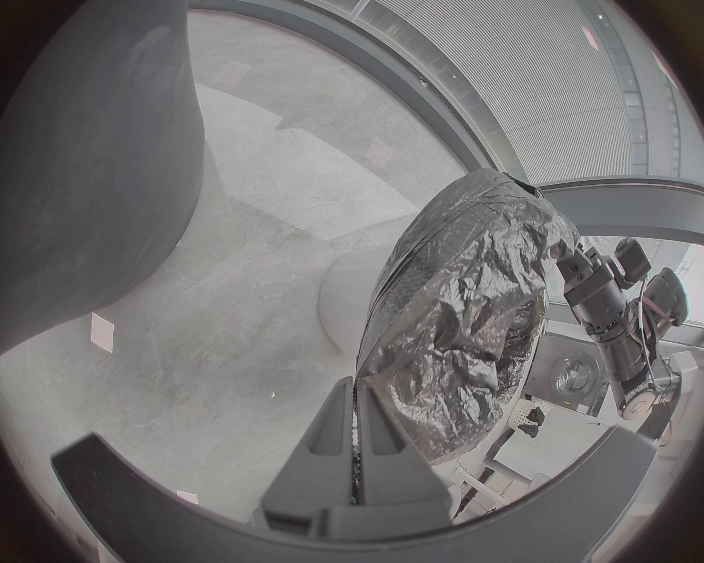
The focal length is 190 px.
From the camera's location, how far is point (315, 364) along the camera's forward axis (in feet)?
1.013

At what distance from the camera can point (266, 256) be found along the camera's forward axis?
0.847 ft

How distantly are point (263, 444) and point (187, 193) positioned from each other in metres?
0.422

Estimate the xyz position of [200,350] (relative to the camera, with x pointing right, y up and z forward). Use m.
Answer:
(-0.220, -0.098, 0.221)

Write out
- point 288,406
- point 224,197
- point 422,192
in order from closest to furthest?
point 224,197 → point 288,406 → point 422,192

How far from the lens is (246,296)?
0.250 metres

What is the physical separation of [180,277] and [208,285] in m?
0.043

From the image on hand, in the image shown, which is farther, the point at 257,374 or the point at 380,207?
the point at 380,207

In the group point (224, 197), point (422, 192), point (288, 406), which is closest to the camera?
point (224, 197)

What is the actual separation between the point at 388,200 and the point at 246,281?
29.2 centimetres

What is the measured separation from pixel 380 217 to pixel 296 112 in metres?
0.241

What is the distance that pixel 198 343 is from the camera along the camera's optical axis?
220mm

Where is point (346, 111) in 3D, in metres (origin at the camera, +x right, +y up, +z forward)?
(-0.010, 0.328, 0.286)

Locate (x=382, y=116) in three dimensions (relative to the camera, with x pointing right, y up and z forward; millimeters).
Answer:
(64, 356, 323)

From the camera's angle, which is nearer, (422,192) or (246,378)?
(246,378)

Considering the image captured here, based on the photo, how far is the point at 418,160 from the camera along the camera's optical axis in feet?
1.243

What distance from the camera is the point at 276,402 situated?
280 mm

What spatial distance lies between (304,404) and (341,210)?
1.145 ft

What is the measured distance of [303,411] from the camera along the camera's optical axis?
0.305 metres

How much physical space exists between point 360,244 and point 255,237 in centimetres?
17.2

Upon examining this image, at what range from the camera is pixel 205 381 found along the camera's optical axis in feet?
0.739

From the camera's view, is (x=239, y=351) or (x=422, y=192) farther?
(x=422, y=192)

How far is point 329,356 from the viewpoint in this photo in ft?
1.047
